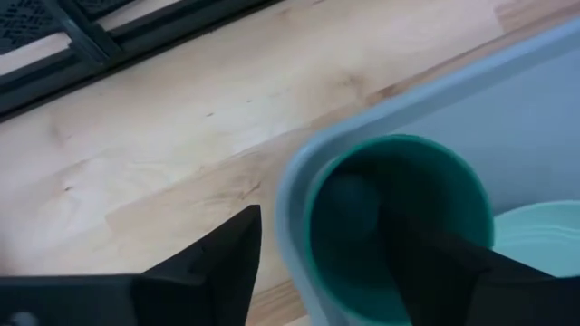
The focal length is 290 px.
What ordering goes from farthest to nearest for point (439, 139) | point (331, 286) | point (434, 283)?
point (439, 139) → point (331, 286) → point (434, 283)

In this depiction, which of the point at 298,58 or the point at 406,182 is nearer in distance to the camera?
the point at 406,182

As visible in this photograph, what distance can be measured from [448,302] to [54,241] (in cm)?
26.6

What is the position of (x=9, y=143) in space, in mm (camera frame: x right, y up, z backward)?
(-216, 17, -221)

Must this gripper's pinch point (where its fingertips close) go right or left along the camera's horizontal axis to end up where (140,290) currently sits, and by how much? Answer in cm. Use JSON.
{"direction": "left", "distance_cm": 2.9}

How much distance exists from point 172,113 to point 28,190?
123 mm

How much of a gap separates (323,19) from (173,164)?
163 mm

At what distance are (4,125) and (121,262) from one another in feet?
0.450

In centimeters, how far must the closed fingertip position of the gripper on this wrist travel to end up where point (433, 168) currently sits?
6.7

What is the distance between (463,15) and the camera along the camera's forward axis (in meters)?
0.234

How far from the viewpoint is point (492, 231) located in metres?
0.121

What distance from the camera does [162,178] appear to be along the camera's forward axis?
22.3 cm

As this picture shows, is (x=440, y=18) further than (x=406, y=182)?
Yes

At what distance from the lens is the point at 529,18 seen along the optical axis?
23.6 centimetres

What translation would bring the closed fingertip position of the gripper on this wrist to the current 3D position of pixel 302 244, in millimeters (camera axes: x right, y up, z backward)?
(-3, -38, -104)

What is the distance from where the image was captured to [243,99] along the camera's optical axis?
8.93 inches

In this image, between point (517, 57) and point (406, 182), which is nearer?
point (406, 182)

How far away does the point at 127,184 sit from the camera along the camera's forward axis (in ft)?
0.729

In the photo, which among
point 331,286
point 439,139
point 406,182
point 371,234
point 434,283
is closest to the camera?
point 434,283

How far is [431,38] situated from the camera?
0.233 metres

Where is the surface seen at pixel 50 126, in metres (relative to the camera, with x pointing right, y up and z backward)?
(-0.186, 0.031, -0.222)

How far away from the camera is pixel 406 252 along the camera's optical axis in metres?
0.085

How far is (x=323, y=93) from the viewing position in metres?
0.229

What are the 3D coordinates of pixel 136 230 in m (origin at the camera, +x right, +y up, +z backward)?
(-0.119, -0.049, -0.221)

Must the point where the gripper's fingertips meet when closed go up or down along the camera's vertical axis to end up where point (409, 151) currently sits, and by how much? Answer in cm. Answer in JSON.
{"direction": "up", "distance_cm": 2.6}

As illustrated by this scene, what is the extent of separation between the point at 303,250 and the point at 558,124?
22.6 cm
